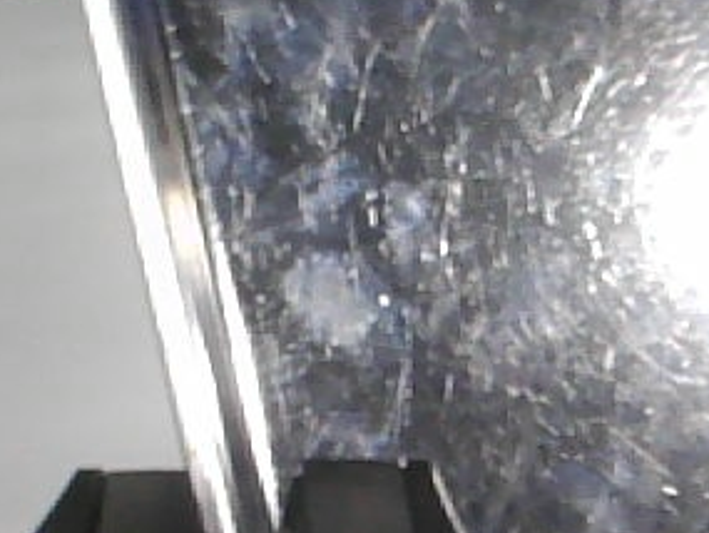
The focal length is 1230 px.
Please report the distance between the lens and the spot at [140, 491]. Answer in centimetres.
Answer:
approx. 11.1 centimetres
Depth to the spot at [361, 322], please. Answer in centimetres.
Answer:
approx. 16.4 centimetres
what is distance of the spot at [690, 100] to the camera
Answer in centimetres.
Answer:
approx. 17.4 centimetres
Is it the spot at [60, 344] or the spot at [185, 310] that's farther from the camera?
Answer:
the spot at [60, 344]
Which object lies further away from the lens, the spot at [225, 66] or the spot at [274, 519]?
Answer:
the spot at [225, 66]
What is the direct line distance between the spot at [274, 519] and the spot at [140, 491] in centimetres?
Answer:
approx. 3.3 centimetres
